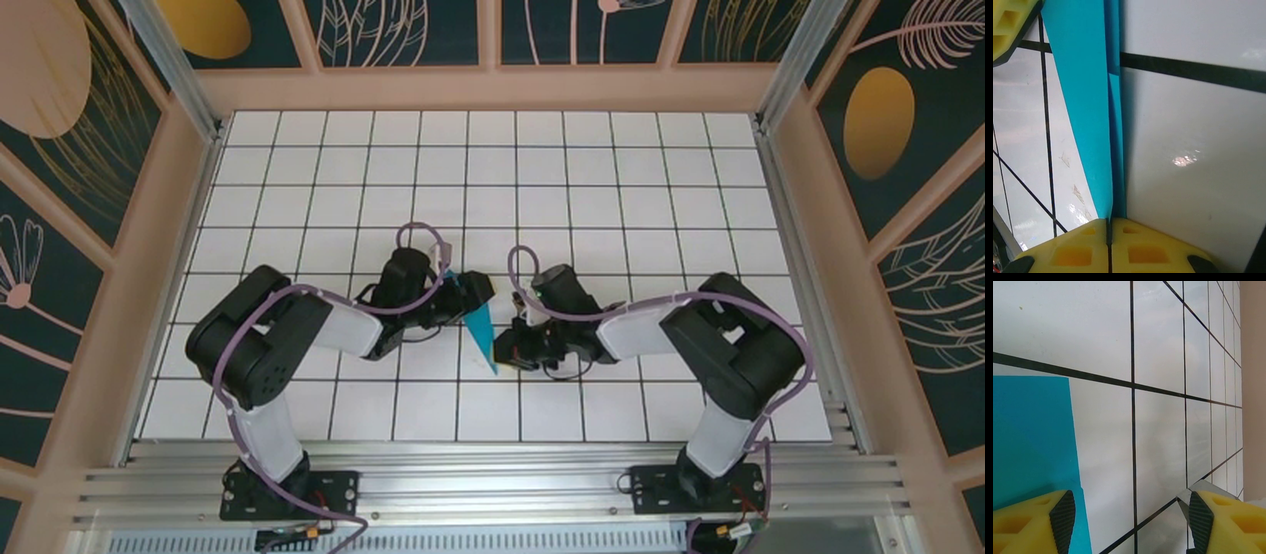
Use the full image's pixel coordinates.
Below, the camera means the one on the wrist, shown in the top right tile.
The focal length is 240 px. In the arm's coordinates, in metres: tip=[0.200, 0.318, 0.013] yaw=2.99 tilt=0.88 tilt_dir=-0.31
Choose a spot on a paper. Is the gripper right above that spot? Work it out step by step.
Paper: pixel (1087, 107)
Going straight down, the gripper lands at: (1118, 226)
Gap right in the image ≈ -0.011 m
Gap up in the image ≈ 0.048 m
Image right, in the arm's axes = (cos(yaw), sin(yaw)) = (cos(2.99), sin(2.99)) = (-0.989, 0.151)
Image up, in the arm's axes = (-sin(yaw), cos(yaw)) = (-0.151, -0.989)
Move = gap right · image right + gap up · image up = -0.011 · (-0.989, 0.151) + 0.048 · (-0.151, -0.989) = (0.004, -0.049) m
Target = tip + move = (0.200, 0.318) + (0.004, -0.049) = (0.204, 0.269) m
Length of the move = √(0.004² + (-0.049)²) = 0.049 m
Lined up (within 0.02 m)? 0.049 ≥ 0.02, so no
